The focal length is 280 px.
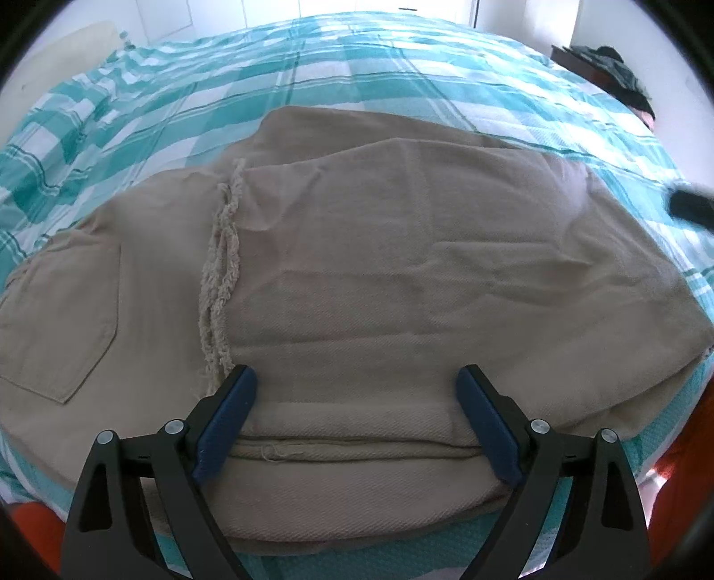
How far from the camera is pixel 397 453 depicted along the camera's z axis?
0.09 m

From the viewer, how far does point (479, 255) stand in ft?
0.39

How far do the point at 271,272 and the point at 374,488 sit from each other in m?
0.10

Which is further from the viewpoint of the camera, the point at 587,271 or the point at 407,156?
the point at 407,156

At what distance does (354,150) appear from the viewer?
0.537ft

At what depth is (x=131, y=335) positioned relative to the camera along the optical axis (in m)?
0.10

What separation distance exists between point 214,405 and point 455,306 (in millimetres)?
101

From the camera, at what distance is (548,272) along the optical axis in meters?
0.12

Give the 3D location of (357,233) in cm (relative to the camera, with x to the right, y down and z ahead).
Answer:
(0.1, -2.9, 12.8)

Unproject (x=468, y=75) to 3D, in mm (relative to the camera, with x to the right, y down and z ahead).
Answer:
(166, -323, 284)

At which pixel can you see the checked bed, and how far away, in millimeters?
[401,67], 284 millimeters

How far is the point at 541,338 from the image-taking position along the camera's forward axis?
109 mm

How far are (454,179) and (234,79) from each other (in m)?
0.38

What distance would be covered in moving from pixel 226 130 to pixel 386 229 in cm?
21.2

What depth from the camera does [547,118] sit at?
23.2 centimetres

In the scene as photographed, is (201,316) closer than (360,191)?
Yes

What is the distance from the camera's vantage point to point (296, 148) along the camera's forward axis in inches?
6.56

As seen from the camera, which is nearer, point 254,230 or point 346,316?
point 346,316
